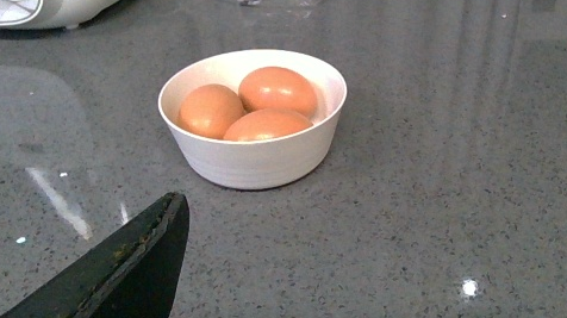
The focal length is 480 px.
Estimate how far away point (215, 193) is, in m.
0.290
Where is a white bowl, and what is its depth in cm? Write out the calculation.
Position in the image: (260, 164)
Edge pixels: (163, 119), (337, 119)
Size in pixels = 337 − 163 = 174 px
True size ≈ 10.7 cm
Depth = focal length × true size / size in pixels = 480 × 10.7 / 174 = 29.5 cm
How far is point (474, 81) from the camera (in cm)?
42.1
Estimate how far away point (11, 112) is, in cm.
37.0
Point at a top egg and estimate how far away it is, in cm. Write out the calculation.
Position in the image: (268, 87)
Edge pixels: (240, 86), (314, 94)
Size in pixels = √((314 − 240)² + (94 − 86)²) = 74 px
True size ≈ 5.3 cm
Depth = focal length × true size / size in pixels = 480 × 5.3 / 74 = 34.4 cm
